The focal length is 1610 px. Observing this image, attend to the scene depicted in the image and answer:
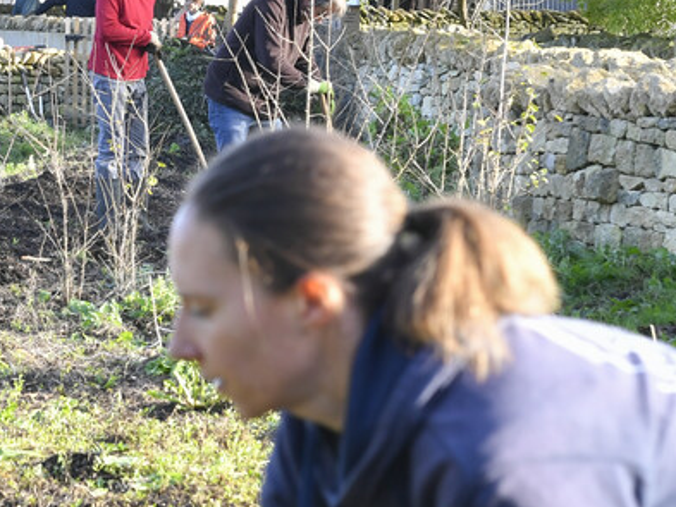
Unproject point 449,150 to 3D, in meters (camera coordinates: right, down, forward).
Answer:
(0.70, -0.65, 10.39)

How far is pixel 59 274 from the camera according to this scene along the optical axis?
9.33 metres

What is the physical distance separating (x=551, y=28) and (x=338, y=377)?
1751 cm

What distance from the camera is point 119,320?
8238 mm

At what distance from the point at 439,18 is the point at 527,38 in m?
1.39

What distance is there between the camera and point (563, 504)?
155 centimetres

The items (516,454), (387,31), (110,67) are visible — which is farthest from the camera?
(387,31)

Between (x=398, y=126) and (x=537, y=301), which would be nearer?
(x=537, y=301)

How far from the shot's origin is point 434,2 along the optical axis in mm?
20590

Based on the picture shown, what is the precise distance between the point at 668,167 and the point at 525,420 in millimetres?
8632

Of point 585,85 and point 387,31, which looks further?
point 387,31

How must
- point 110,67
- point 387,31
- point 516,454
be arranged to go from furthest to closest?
point 387,31 > point 110,67 > point 516,454

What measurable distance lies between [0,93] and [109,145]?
682 cm

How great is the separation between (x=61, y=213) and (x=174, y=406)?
455 cm

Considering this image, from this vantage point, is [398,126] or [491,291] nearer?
[491,291]

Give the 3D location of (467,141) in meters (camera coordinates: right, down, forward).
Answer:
(0.65, -0.57, 8.36)

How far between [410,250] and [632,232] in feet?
28.9

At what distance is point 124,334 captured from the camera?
26.1 feet

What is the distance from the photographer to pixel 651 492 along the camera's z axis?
166cm

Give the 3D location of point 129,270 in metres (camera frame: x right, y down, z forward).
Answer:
(-1.13, 0.09, 8.70)

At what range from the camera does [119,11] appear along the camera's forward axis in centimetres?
1047

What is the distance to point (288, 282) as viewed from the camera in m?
1.69

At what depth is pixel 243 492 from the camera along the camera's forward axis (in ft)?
18.1
